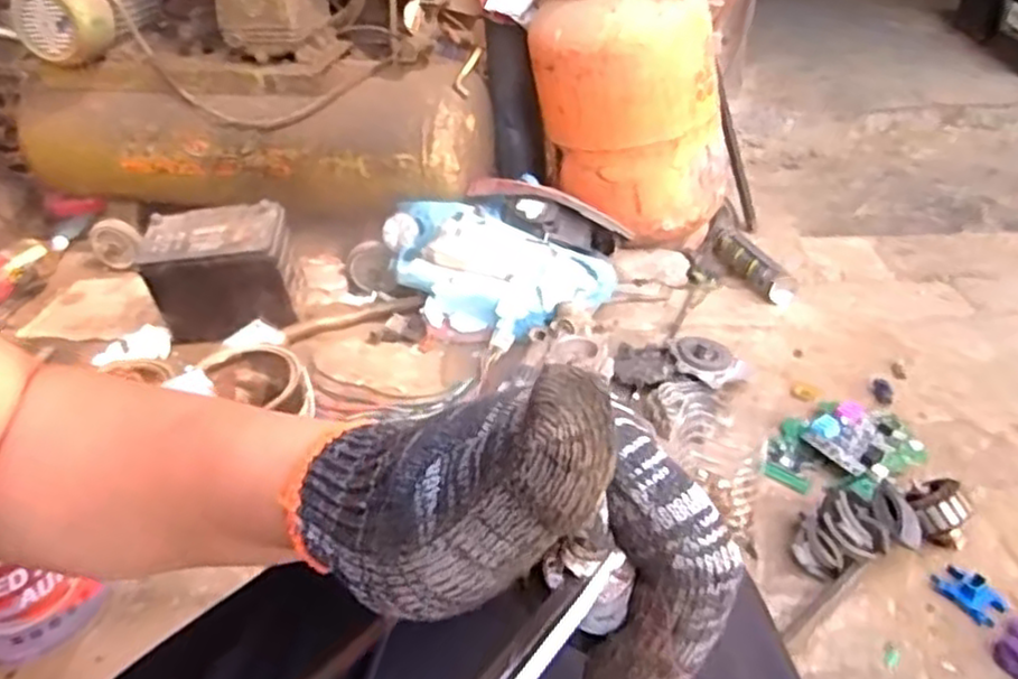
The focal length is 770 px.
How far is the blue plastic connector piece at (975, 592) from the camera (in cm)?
76.3
